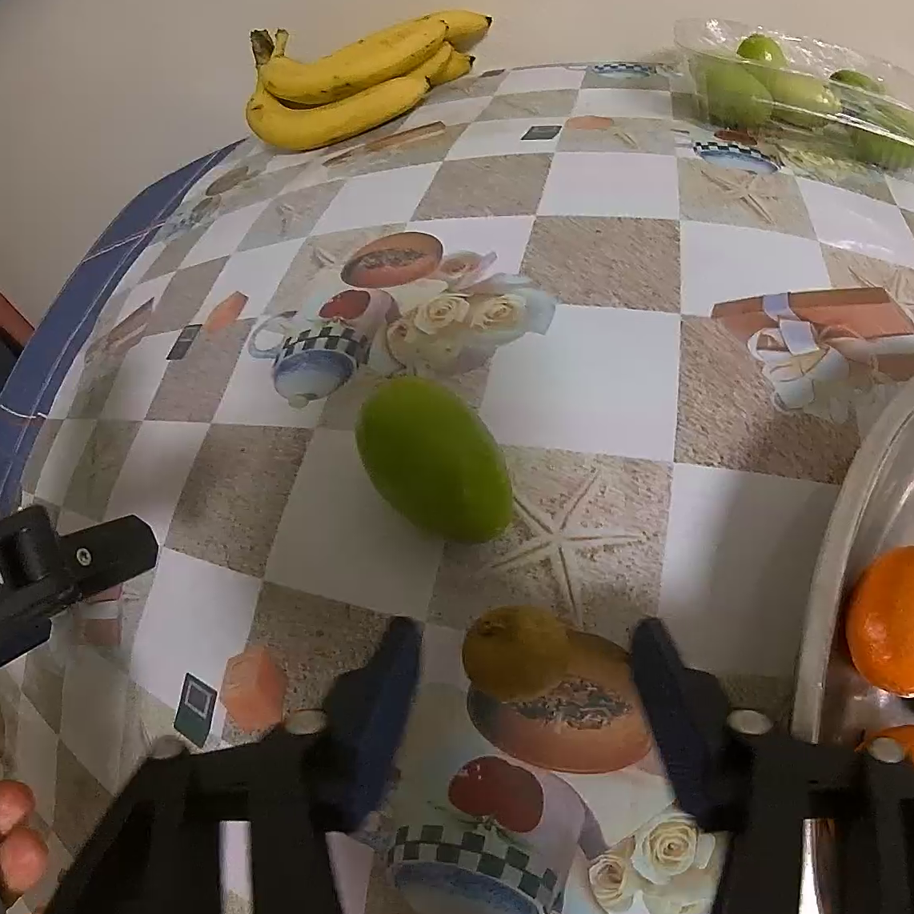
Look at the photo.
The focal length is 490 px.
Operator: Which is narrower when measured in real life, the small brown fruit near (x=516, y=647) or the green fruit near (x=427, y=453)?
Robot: small brown fruit
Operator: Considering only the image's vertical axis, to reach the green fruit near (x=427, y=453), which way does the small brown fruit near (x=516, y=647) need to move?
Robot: up
